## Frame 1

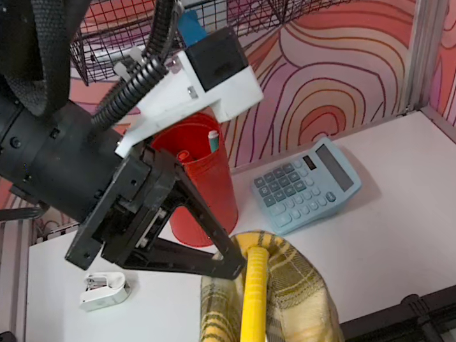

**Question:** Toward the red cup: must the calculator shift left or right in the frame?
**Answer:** left

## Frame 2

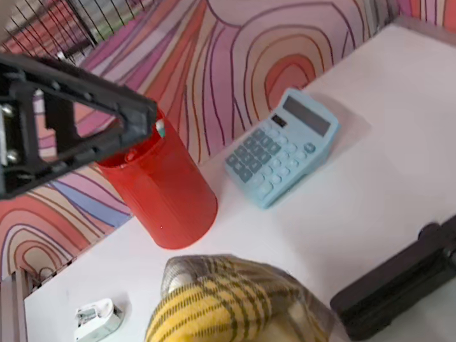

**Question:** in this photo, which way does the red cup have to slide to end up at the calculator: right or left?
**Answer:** right

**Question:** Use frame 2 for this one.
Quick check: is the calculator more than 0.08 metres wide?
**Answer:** Yes

